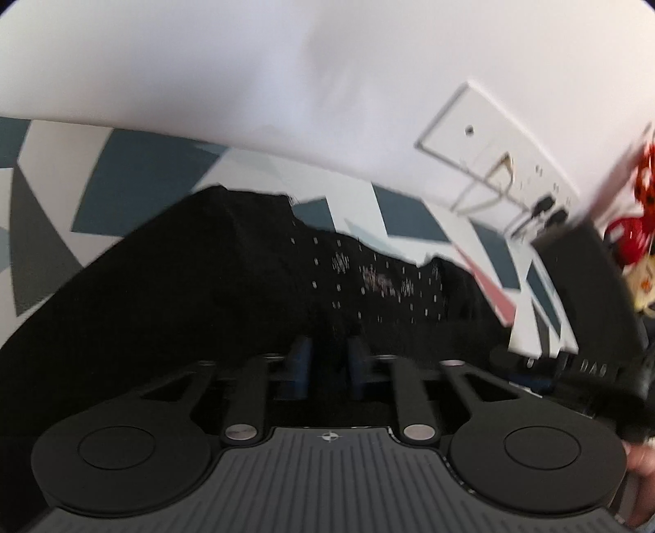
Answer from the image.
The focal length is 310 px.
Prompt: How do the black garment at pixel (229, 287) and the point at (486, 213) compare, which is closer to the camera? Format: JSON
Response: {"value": "black garment at pixel (229, 287)"}

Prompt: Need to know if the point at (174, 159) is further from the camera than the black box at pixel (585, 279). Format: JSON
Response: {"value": false}

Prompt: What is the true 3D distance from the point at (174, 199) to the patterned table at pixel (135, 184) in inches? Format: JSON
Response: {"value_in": 1.3}

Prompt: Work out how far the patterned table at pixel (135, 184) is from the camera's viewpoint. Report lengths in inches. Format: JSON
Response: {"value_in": 7.1}

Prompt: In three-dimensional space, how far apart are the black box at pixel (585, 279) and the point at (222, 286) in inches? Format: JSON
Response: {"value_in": 24.7}

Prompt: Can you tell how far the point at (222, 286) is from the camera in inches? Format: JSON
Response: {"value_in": 6.3}

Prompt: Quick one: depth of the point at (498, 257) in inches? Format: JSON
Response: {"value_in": 15.6}

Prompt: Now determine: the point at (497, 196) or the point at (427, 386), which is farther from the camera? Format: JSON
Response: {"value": "point at (497, 196)"}

